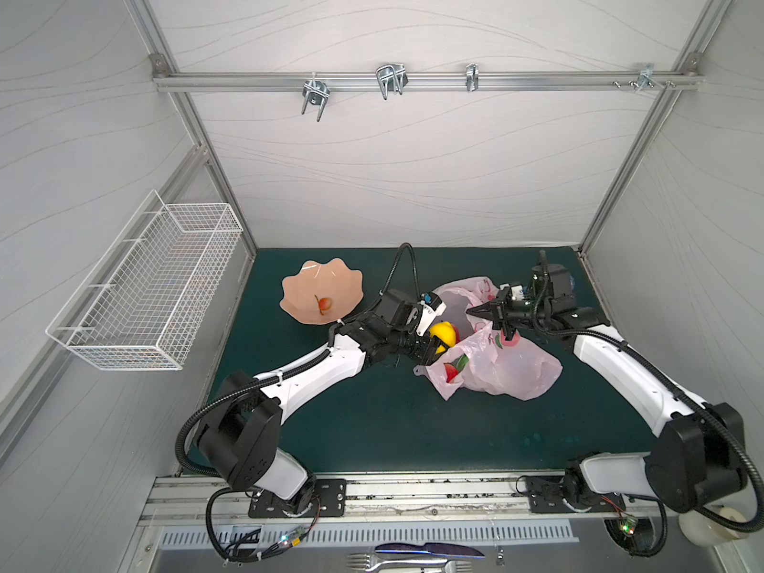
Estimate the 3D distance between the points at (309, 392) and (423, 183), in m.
0.77
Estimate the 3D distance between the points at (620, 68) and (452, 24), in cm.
42.4
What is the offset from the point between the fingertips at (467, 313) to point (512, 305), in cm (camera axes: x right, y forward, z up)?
8.1, -7.6, 2.3
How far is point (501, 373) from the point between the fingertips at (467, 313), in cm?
14.9
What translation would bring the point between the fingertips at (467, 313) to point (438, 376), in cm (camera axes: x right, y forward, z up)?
-6.7, -0.1, -14.4
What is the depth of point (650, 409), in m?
0.47
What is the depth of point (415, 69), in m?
0.83
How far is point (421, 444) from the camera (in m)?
0.83
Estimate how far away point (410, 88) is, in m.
0.80
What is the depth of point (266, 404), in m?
0.44
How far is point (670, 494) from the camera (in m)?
0.45
